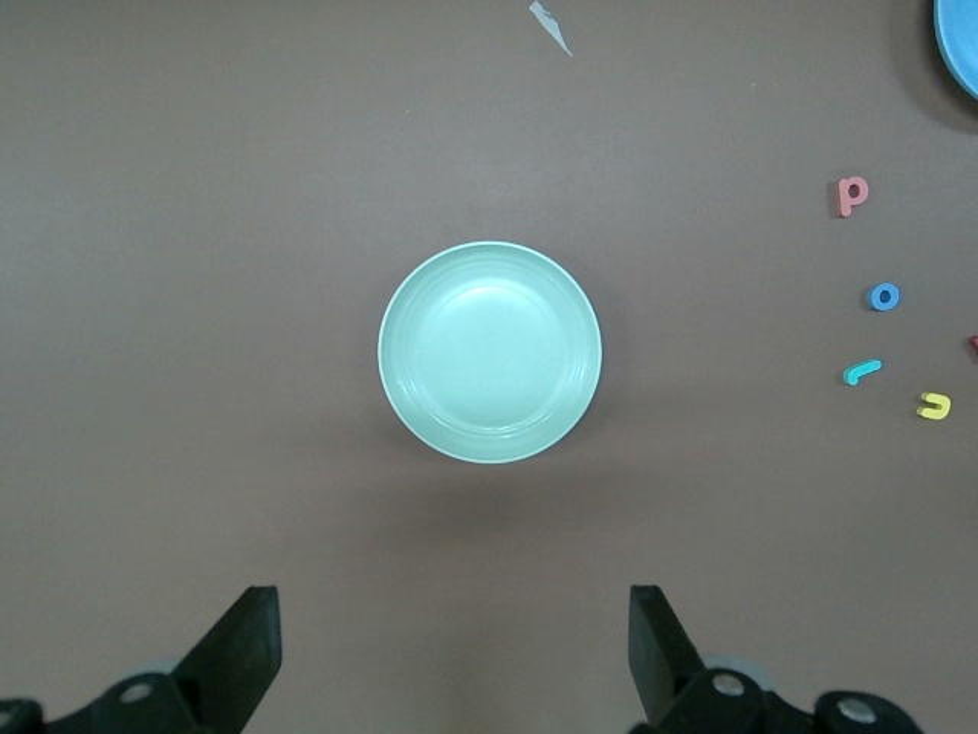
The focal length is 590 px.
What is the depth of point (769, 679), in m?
0.596
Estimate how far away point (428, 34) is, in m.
0.503
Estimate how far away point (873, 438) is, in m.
0.555
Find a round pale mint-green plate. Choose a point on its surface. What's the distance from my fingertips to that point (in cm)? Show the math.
Where the fingertips would meet: pixel (456, 597), depth ~ 16.4 cm
Round pale mint-green plate: pixel (491, 335), depth ~ 53.9 cm
Ahead = object depth - fingertip depth = 53.9 - 16.4 = 37.5 cm
Right of the fingertips ~ 0.8 cm
Down from the fingertips ~ -9.7 cm
Total distance = sqrt(ahead**2 + right**2 + down**2) = sqrt(37.5**2 + 0.8**2 + (-9.7)**2) = 38.7 cm
